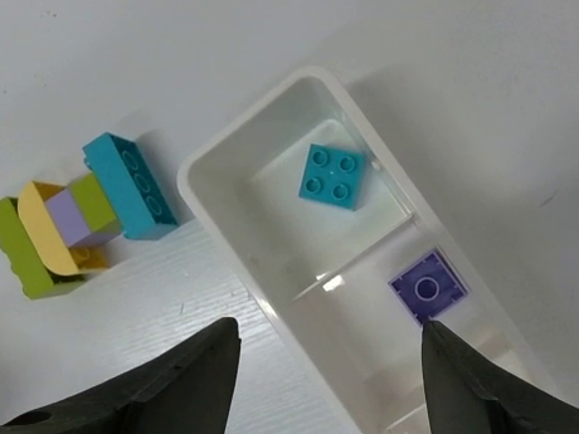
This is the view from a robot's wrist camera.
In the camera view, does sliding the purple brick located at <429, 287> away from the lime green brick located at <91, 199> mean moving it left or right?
Right

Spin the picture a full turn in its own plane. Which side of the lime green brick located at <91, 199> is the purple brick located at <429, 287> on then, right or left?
Right

